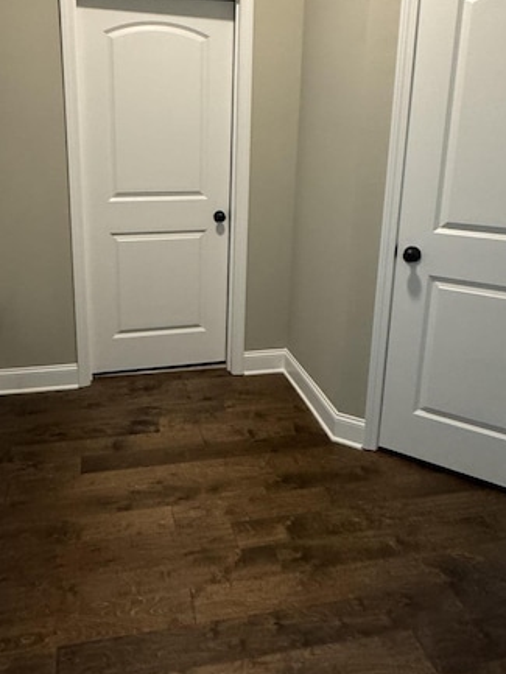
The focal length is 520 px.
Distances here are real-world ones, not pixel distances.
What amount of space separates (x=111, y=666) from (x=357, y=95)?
2050mm

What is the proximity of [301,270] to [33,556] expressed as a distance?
175cm

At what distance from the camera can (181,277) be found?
9.18 ft

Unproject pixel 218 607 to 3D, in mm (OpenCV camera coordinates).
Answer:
(-117, 769, 1672)

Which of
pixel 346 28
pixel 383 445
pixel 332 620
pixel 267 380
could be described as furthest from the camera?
pixel 267 380

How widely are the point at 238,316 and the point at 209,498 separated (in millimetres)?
1090

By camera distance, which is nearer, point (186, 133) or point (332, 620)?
point (332, 620)

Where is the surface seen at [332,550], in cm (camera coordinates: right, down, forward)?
(25, 68, 192)

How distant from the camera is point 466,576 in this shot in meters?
1.87

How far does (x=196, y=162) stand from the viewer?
256 centimetres

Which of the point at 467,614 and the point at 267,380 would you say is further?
the point at 267,380

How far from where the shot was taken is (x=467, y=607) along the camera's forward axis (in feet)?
5.81

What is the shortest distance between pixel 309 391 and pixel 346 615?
1.18 metres

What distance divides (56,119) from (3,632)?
198 centimetres

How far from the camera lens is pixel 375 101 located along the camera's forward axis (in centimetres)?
195

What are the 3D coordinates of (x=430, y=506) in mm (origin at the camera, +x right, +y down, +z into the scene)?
(644, 600, 2157)

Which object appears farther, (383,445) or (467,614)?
(383,445)

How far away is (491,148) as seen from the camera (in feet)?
6.02

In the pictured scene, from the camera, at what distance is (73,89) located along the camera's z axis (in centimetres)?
219

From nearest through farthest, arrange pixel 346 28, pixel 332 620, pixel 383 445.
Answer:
pixel 332 620, pixel 346 28, pixel 383 445

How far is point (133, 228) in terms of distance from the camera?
8.54ft

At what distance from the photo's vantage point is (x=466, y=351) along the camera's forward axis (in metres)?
2.15

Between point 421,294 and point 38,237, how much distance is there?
1.77m
